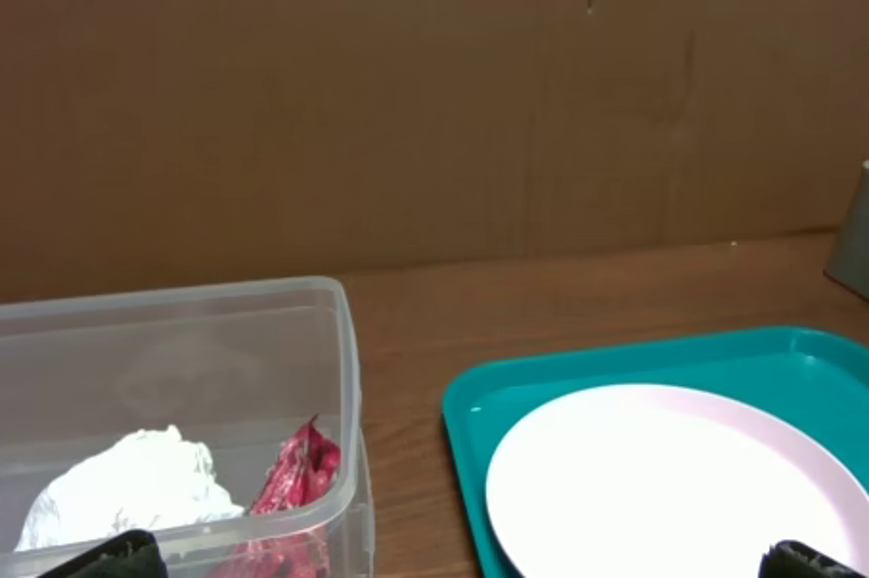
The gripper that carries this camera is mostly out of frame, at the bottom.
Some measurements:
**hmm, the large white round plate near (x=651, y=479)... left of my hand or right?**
From what I can see, right.

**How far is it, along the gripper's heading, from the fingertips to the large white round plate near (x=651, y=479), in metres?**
Approximately 0.203 m.

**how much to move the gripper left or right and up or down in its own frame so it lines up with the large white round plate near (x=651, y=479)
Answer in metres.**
It's 0.103 m right and 0.143 m down.

